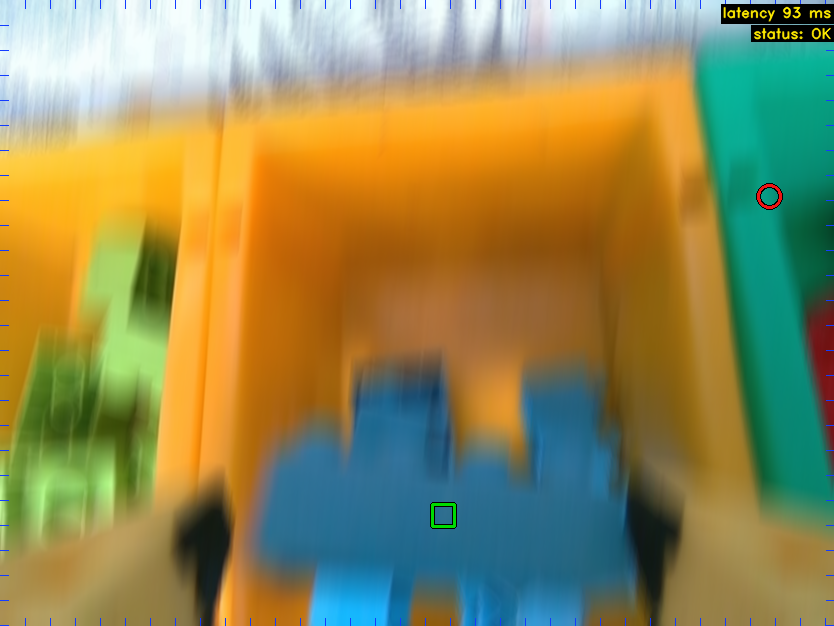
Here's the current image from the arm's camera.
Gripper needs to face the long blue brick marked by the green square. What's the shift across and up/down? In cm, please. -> 0.3 centimetres right, 0.2 centimetres down
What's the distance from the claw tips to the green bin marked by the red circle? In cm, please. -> 9.9 centimetres
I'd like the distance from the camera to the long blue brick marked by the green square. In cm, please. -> 9.4 centimetres
